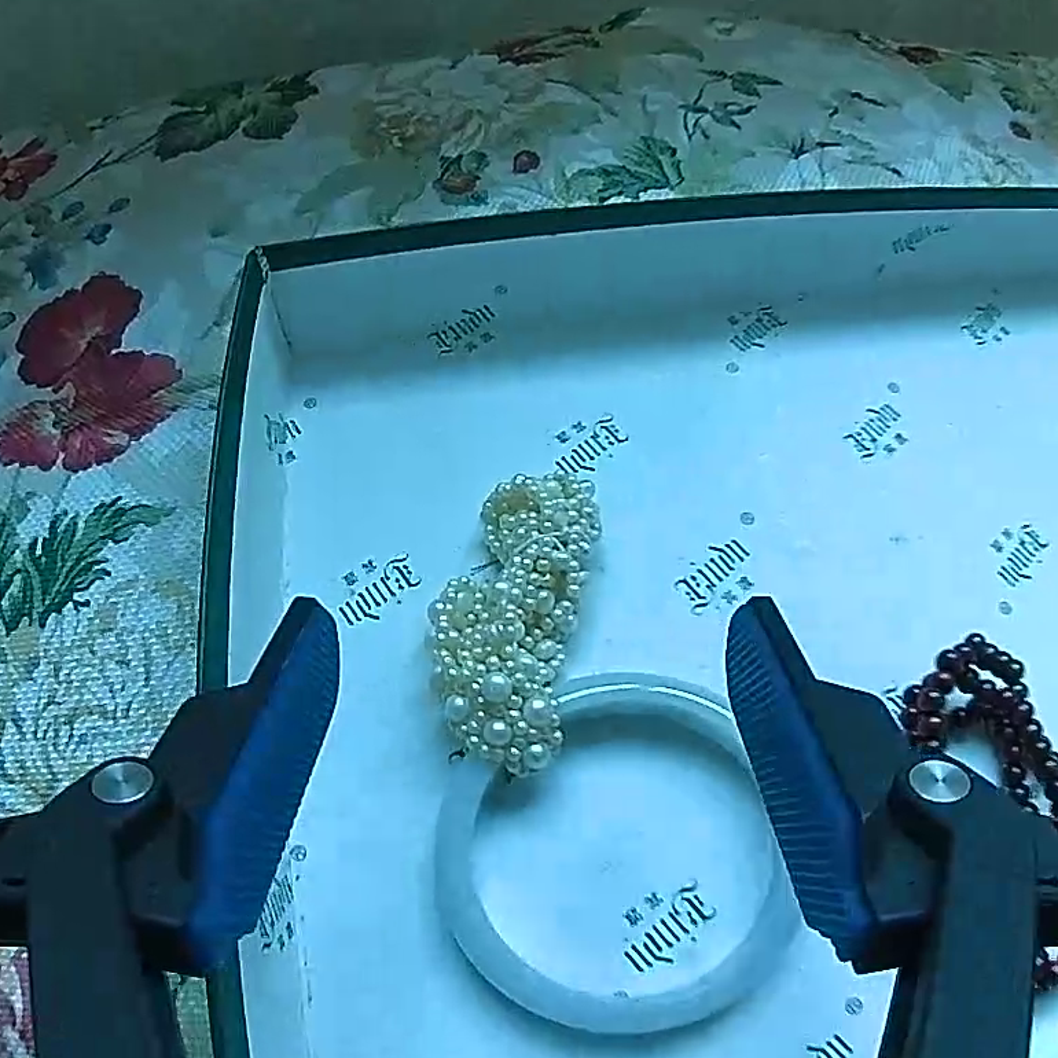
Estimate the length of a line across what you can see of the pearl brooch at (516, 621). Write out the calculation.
Physical size ≈ 2.8 cm
Edge pixels: (432, 606), (571, 631)
Apparent size = sqrt((571 - 432)^2 + (631 - 606)^2) = 141 px
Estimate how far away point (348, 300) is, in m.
0.207
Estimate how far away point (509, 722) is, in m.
0.145
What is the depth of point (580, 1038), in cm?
12.1
